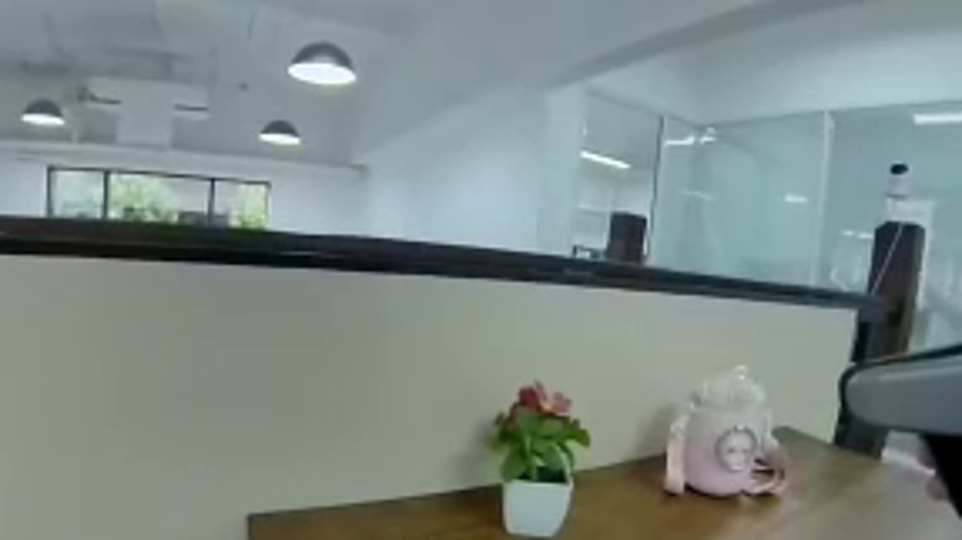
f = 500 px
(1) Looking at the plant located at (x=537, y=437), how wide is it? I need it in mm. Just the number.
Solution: 94
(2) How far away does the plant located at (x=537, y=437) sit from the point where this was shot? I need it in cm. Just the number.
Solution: 48.4
